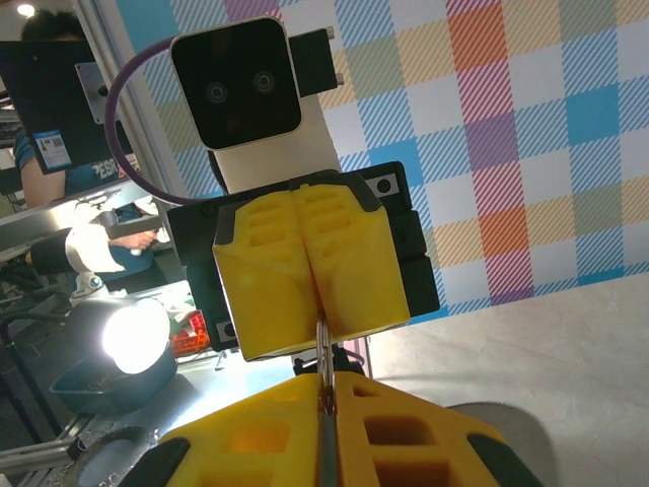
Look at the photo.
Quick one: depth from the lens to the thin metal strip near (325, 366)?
~0.086 m
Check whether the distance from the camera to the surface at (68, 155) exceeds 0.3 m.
Yes
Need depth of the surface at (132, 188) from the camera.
~0.949 m
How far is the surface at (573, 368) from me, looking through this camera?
~0.557 m
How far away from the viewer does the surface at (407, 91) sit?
~0.691 m
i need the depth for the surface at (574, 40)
~0.657 m
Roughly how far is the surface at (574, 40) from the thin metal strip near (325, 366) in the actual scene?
~0.799 m
